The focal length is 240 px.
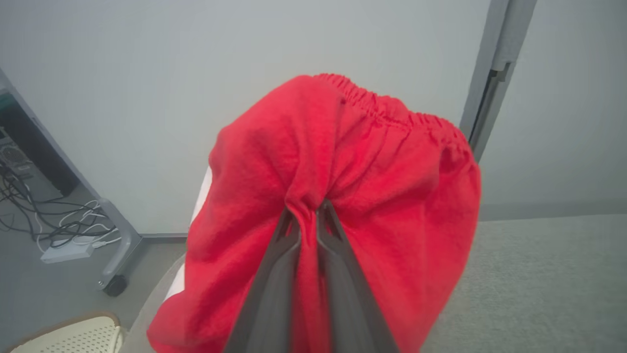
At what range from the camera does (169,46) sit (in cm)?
37.0

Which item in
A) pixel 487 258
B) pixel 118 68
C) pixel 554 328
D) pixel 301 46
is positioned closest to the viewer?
pixel 554 328

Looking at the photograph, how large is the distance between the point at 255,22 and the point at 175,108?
0.220 meters

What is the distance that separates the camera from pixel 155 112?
45.0 cm

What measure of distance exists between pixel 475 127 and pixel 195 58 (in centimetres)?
47.1

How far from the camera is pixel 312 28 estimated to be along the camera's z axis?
1.092 ft

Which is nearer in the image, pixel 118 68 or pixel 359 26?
pixel 359 26

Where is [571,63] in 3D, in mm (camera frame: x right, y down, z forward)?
(390, -189, 339)

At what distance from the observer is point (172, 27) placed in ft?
1.154

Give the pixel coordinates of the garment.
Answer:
[343,162]

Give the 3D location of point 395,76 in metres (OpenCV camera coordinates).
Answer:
(0.119, -0.163, 0.350)

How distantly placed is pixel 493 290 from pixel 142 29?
0.587m

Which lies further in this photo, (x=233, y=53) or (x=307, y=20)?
(x=233, y=53)

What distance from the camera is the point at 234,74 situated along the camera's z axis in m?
0.390

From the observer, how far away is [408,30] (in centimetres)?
31.7

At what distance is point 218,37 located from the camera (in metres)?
0.355

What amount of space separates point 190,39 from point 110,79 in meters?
0.183

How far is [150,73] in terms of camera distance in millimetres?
401
